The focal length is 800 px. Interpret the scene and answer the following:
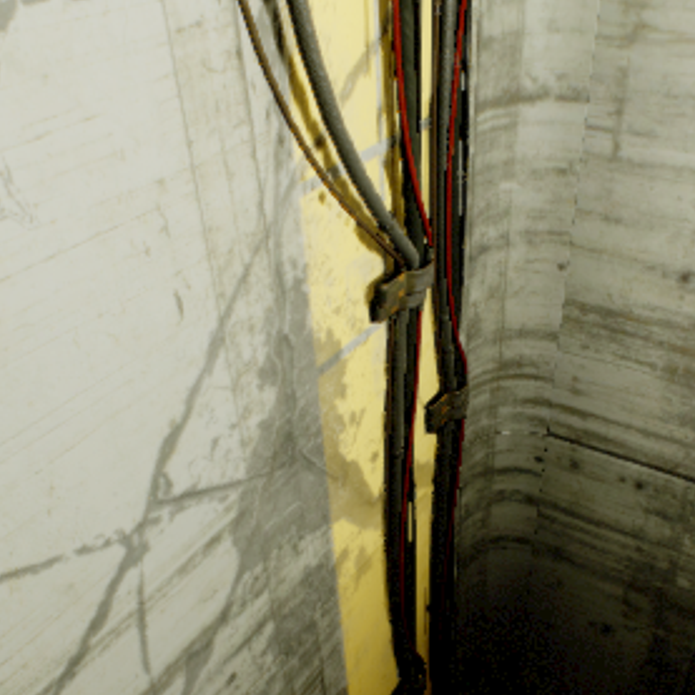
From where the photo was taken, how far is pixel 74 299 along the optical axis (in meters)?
2.28

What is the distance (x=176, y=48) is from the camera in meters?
2.39

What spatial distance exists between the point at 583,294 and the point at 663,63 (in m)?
1.22

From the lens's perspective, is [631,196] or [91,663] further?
[631,196]

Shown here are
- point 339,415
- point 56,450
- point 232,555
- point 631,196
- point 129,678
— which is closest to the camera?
point 56,450

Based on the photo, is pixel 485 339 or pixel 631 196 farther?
pixel 485 339

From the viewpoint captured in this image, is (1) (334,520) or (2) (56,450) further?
(1) (334,520)

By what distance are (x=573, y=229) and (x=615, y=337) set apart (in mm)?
653

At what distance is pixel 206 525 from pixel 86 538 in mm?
568

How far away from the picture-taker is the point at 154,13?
2.31 metres

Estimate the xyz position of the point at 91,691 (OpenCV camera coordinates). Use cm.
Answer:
(-86, 117, 266)

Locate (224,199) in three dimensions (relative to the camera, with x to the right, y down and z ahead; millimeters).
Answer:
(-374, -442, 2678)

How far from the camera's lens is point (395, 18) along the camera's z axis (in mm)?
2965

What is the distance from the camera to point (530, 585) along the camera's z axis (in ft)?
18.9

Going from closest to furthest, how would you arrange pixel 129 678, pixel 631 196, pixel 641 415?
pixel 129 678
pixel 631 196
pixel 641 415

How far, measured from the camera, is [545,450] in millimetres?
5118

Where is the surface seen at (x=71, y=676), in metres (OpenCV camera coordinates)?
(-0.89, 1.08, 2.57)

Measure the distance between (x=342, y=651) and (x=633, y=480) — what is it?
6.85ft

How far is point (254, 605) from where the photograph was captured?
134 inches

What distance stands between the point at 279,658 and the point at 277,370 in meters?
1.50

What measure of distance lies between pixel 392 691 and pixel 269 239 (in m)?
3.47

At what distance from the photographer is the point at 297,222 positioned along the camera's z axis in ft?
9.91

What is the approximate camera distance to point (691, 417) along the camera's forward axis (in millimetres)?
4408
